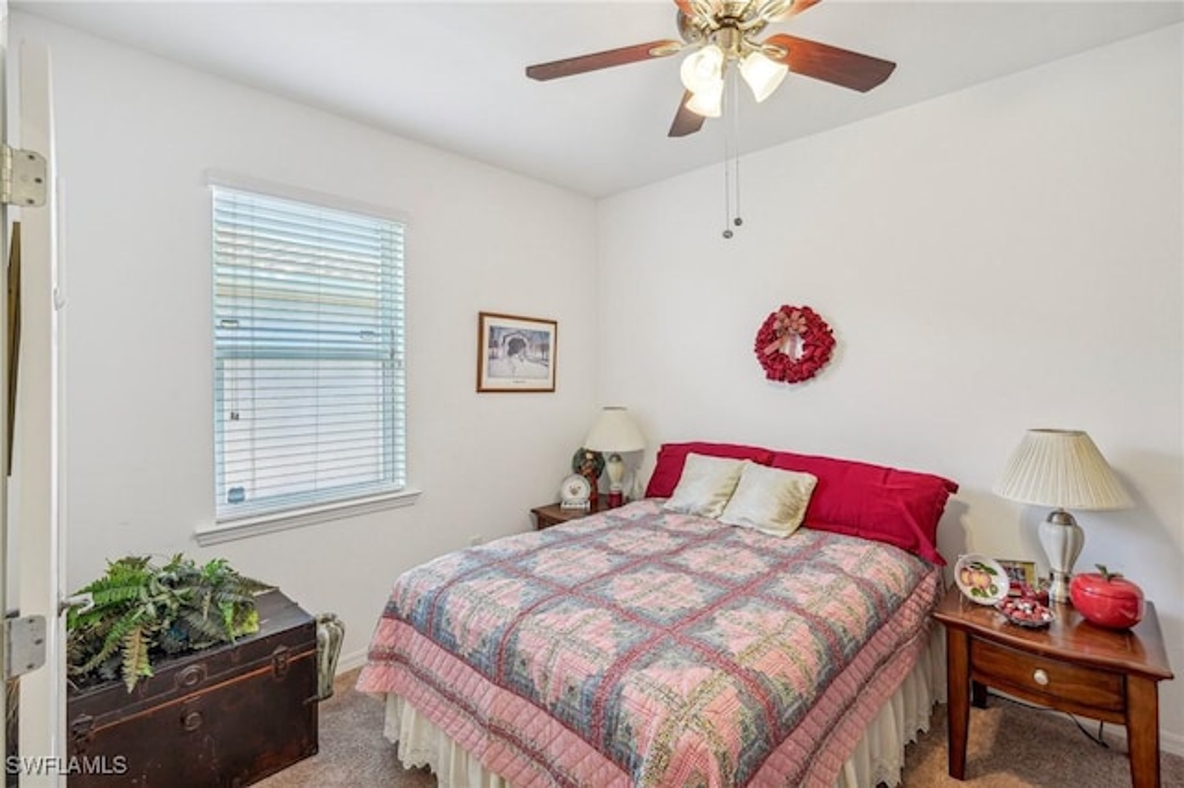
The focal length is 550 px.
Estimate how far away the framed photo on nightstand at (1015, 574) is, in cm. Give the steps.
Edges: (997, 561), (1034, 562)
Actual span ≈ 14.4 cm
Span in the image = √((1034 − 997)² + (562 − 561)²) = 37 px
Depth = focal length × actual span ÷ span in the image = 550 × 14.4 ÷ 37 = 214.1 cm
